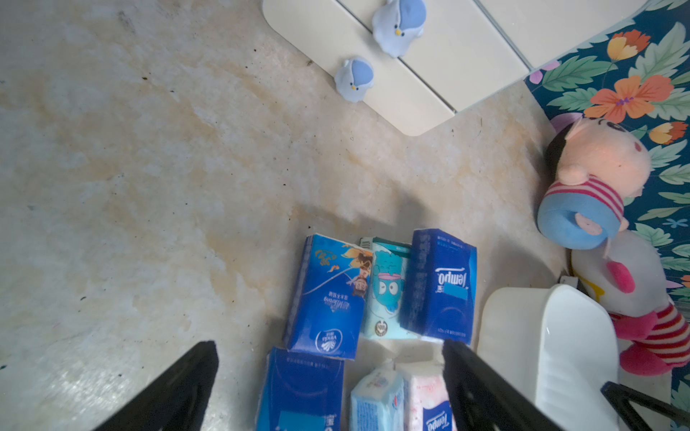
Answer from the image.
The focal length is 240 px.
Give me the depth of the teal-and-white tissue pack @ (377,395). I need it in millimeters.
167
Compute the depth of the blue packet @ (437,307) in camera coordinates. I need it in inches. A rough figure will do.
7
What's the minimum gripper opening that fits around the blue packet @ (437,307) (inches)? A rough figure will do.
2
